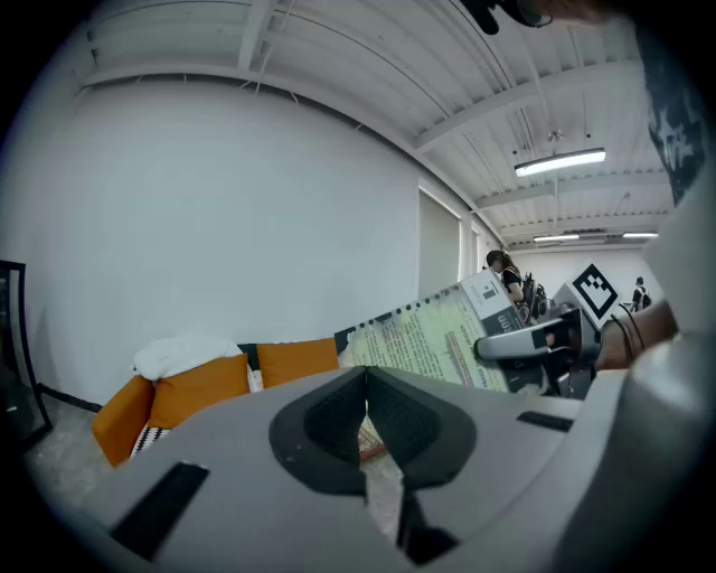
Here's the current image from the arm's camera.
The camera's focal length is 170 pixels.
need distance point (284, 400) to point (402, 251)
(Unit: centimeters) -> About 171 cm
distance from camera to point (269, 254) in centimeters? -> About 101 cm
Out of point (355, 159) and point (433, 194), which is closer in? -> Point (355, 159)
Which is the closer of the two, point (499, 316) or point (284, 400)? -> Point (284, 400)
please estimate depth for point (402, 251)
(Unit: centimeters) -> About 166 cm
Quick one: depth of point (408, 219) in centimeters? -> About 173 cm
In three-dimensional space, how far apart are point (433, 194) and point (355, 159) in centimeters? -> About 143 cm
Point (499, 316) to point (269, 254), how far in centimeters? -> About 115 cm
